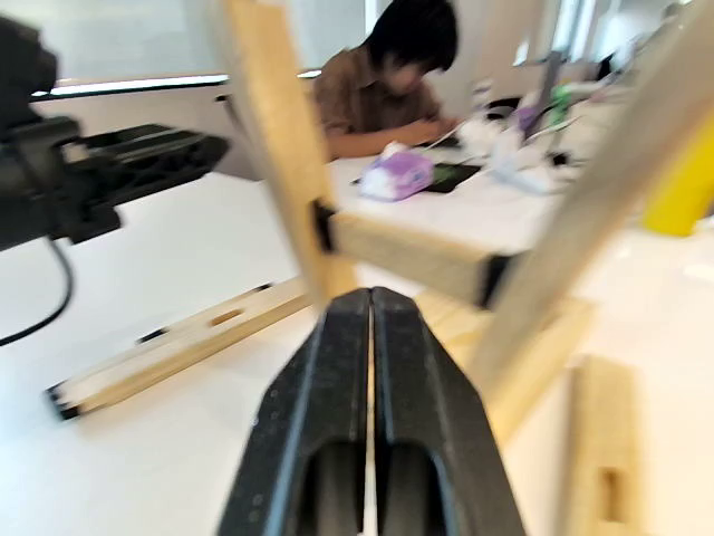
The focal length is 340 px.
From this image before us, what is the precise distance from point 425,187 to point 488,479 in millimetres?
717

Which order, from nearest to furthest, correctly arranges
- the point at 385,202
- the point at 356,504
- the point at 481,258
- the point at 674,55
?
1. the point at 356,504
2. the point at 674,55
3. the point at 481,258
4. the point at 385,202

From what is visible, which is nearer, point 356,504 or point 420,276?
point 356,504

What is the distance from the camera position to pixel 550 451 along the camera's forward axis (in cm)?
21.4

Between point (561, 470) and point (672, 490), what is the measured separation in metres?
0.060

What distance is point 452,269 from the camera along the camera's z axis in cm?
15.6

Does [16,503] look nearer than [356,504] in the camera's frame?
No

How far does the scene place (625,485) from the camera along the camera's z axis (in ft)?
0.591

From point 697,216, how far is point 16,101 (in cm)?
67.6

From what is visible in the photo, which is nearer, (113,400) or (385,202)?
(113,400)

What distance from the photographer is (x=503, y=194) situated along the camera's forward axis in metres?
0.668

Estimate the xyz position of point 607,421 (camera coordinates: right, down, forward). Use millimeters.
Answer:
(153, 85, 211)

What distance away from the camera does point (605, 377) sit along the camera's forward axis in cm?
23.9

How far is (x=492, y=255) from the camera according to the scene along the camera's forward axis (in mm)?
143

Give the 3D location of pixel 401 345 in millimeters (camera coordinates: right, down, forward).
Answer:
(8, 12, 69)

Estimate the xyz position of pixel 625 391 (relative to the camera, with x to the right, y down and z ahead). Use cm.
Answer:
(17.7, 7.2, 22.7)

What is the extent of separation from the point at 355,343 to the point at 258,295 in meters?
0.295

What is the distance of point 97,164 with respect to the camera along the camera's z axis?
17.9 cm

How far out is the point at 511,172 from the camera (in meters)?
0.715

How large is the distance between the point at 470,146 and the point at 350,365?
1012 millimetres

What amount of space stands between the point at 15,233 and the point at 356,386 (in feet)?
0.693

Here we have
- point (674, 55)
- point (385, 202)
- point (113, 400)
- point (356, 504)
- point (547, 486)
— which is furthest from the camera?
point (385, 202)

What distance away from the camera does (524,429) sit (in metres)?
0.228
